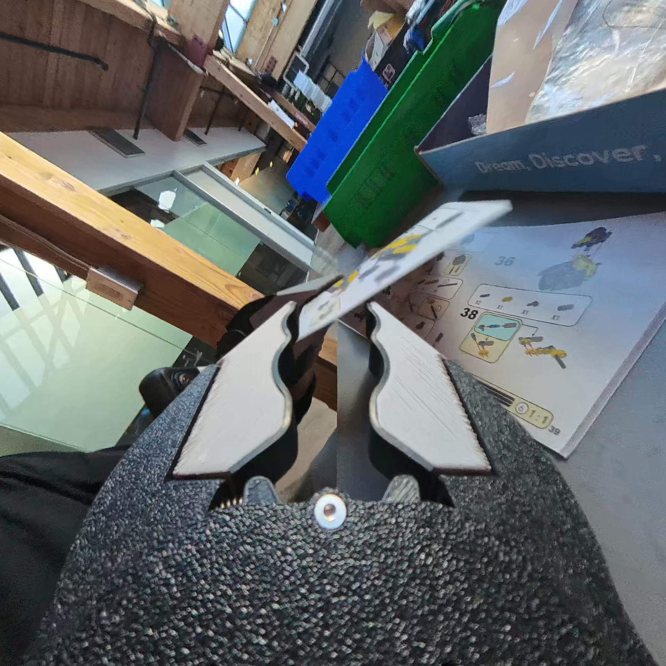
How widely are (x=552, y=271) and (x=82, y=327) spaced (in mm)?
2560

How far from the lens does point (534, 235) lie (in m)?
0.192

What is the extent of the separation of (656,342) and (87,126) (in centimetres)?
502.2

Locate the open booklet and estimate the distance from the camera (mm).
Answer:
(540,306), 161 mm

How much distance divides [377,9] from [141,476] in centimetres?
169.1

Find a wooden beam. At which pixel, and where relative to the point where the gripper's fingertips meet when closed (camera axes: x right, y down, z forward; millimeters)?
(108, 234), offset (-577, -240, 565)

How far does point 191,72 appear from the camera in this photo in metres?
4.058

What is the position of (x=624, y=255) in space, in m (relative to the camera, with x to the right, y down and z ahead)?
(0.145, -0.039, 0.139)

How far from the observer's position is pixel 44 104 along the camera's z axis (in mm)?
2949

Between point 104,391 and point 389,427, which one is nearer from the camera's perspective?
point 389,427

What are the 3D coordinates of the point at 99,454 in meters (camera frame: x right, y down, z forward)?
(-0.330, 0.172, 0.395)

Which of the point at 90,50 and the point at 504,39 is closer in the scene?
the point at 504,39

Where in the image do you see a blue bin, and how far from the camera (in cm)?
[335,126], 62.1 cm

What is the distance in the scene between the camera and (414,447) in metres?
0.067

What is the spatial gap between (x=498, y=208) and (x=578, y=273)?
0.057m

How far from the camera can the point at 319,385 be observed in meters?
1.006

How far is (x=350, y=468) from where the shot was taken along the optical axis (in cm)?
22.5

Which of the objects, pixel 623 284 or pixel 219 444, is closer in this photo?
pixel 219 444

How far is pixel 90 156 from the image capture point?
3034 mm

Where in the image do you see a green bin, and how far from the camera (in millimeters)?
(389, 144), 346 millimeters

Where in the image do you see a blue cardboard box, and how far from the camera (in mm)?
(558, 162), 159 mm

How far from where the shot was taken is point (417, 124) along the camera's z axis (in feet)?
1.103
